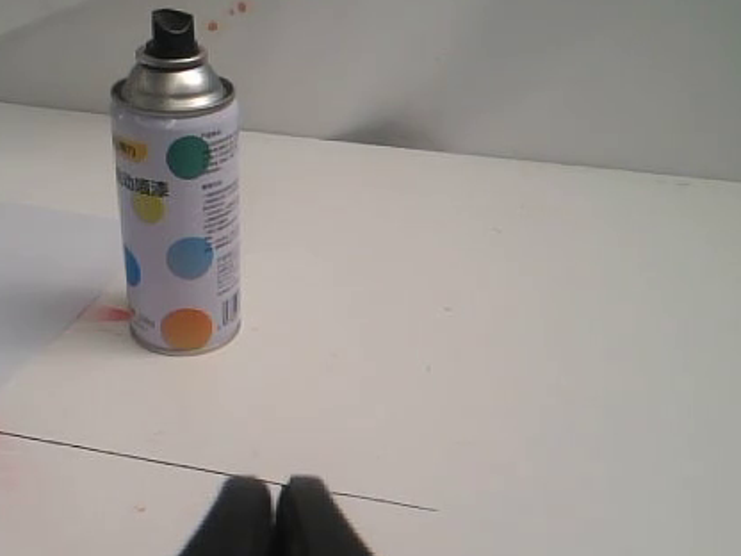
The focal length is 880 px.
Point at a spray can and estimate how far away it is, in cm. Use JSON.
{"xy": [173, 107], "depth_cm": 38.9}
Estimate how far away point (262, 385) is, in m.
0.443
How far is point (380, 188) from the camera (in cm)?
64.6
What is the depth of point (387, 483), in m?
0.386
